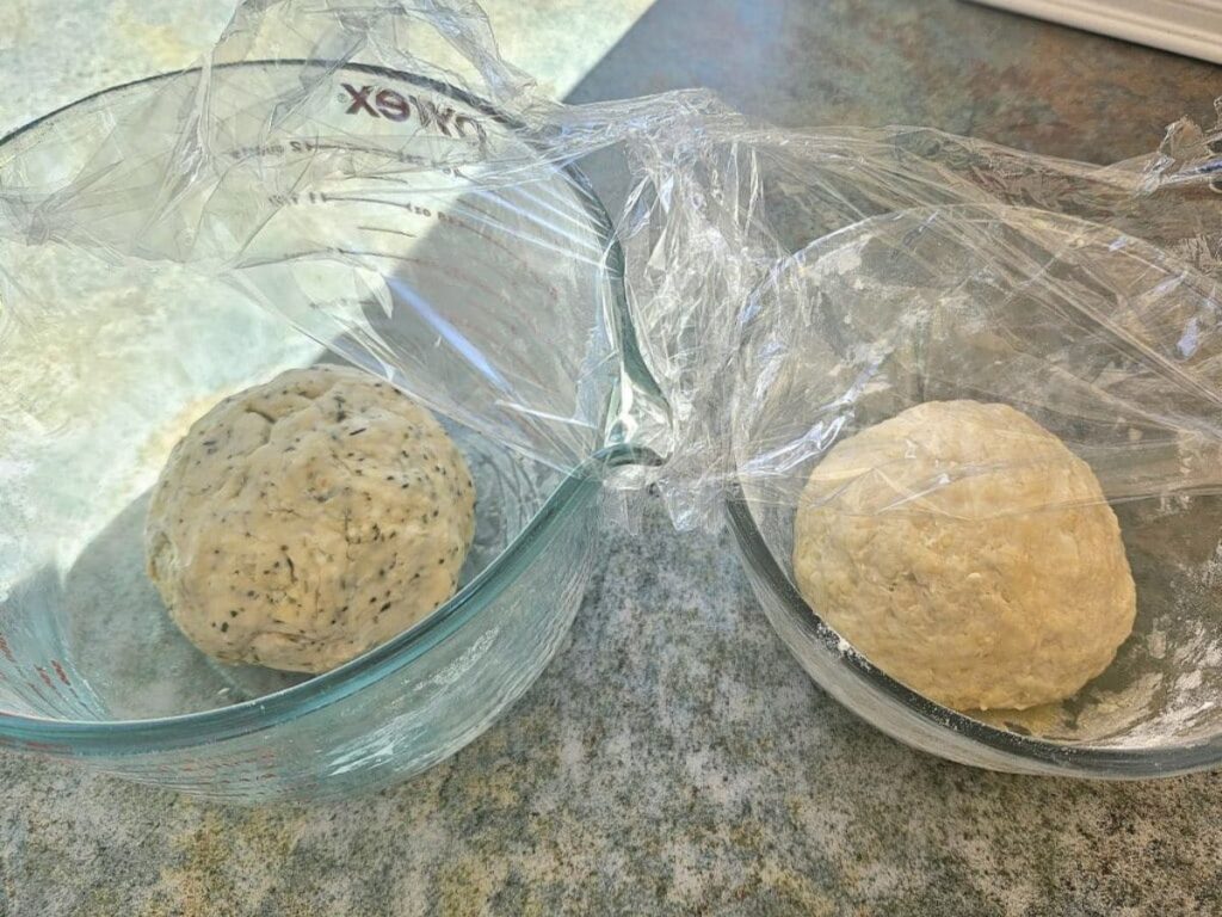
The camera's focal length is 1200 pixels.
The width of the plain pale dough ball at pixel (967, 555) is 11.2 cm.
The plain pale dough ball at pixel (967, 555) appears at a camera distance of 37.5 cm.
